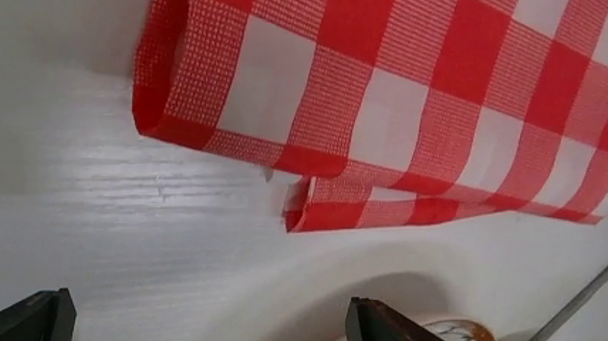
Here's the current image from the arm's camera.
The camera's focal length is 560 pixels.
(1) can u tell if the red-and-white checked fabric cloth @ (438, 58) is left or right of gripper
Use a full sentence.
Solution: Relative to the gripper, the red-and-white checked fabric cloth @ (438, 58) is on the right.
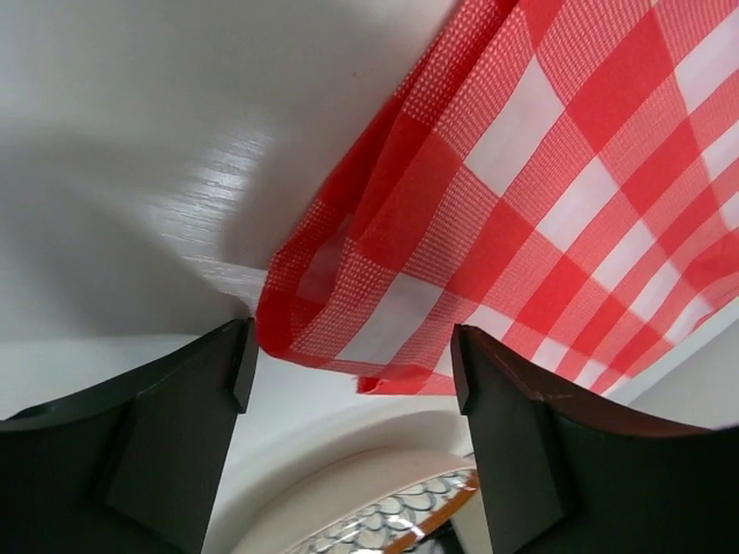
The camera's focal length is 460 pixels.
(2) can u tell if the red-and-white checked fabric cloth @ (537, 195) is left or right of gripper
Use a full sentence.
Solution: Relative to the gripper, the red-and-white checked fabric cloth @ (537, 195) is on the right.
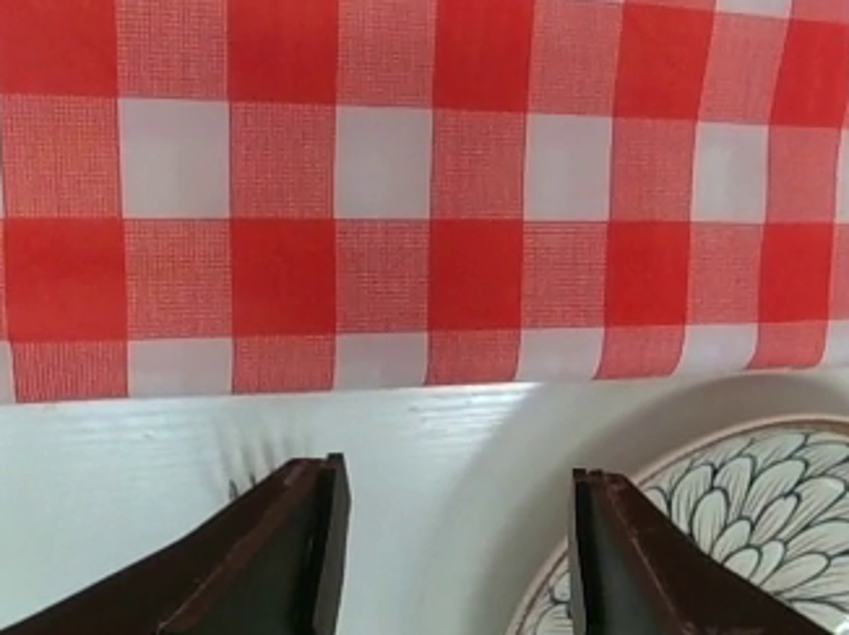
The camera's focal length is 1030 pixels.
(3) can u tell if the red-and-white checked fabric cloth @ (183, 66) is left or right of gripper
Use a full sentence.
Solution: Relative to the gripper, the red-and-white checked fabric cloth @ (183, 66) is on the left.
